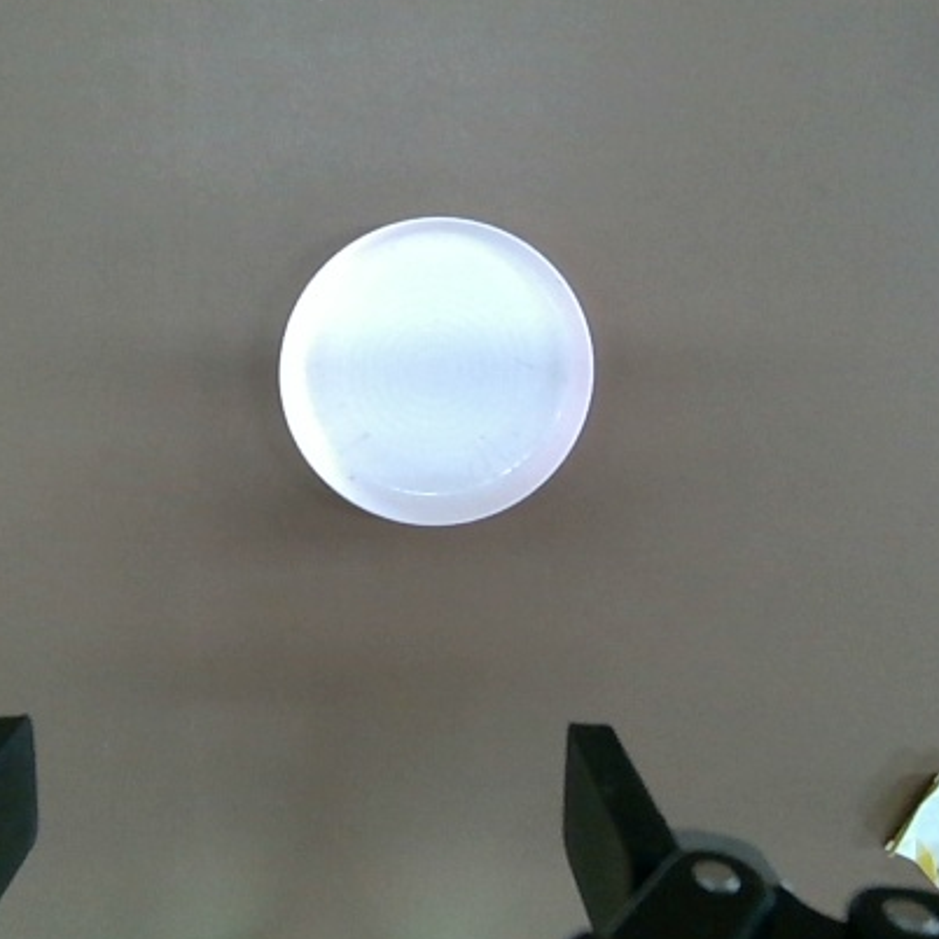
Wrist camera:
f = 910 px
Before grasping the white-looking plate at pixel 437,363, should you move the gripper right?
yes
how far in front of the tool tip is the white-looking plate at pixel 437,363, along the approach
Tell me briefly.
39.2 centimetres from the fingertips.
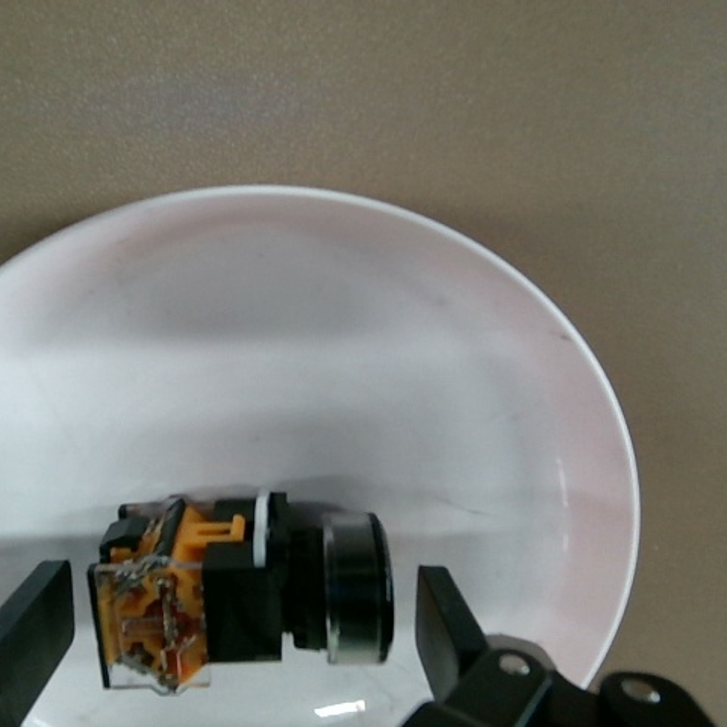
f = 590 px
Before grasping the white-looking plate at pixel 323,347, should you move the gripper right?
yes
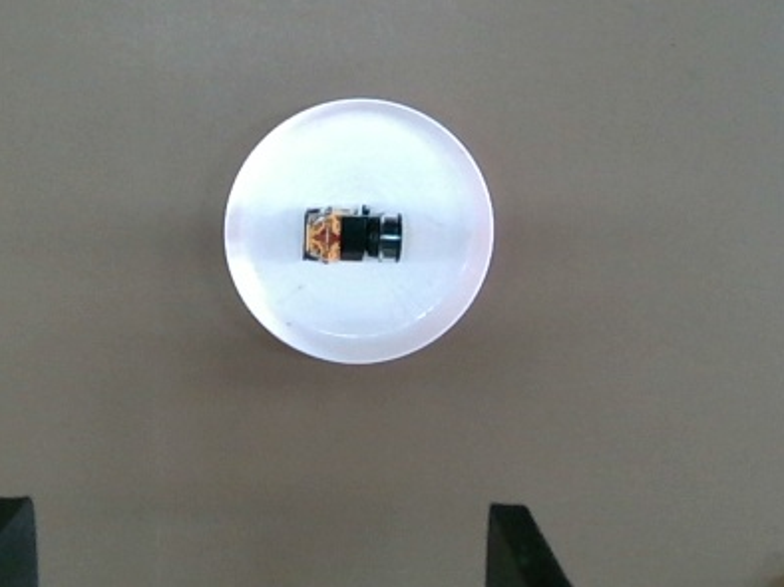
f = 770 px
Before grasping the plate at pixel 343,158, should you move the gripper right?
yes
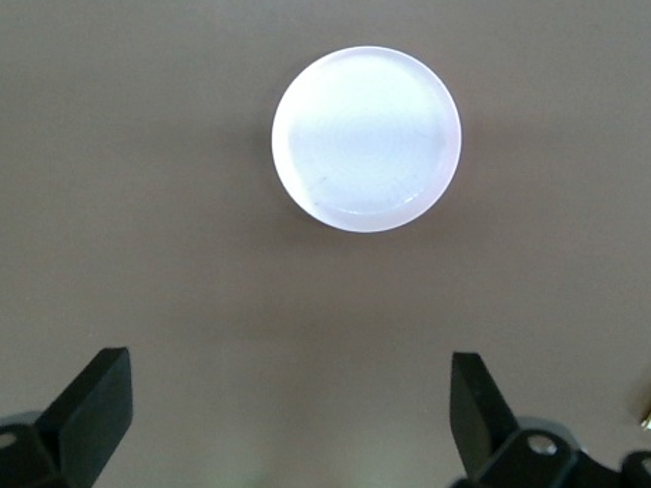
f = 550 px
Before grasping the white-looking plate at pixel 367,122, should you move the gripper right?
yes
